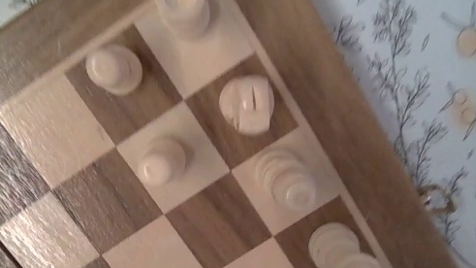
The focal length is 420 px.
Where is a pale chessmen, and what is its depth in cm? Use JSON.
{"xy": [246, 94], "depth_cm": 11.2}
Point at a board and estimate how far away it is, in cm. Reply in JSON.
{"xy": [24, 262], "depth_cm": 16.0}
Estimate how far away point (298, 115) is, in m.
0.150
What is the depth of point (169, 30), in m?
0.141
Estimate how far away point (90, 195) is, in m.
0.154
